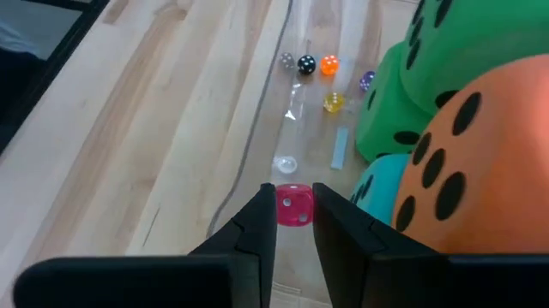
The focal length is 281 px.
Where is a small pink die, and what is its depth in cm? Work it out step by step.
Pixel: (294, 205)
Opposite edges: (295, 184), (295, 225)
Span in pixels = 225 - 184 = 41 px
Physical span: about 1.6 cm
Distance from the camera = focal length * physical span / span in pixels = 281 * 1.6 / 41 = 11.0 cm
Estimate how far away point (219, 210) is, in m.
0.224
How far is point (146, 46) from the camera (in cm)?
29.9
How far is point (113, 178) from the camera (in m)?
0.234
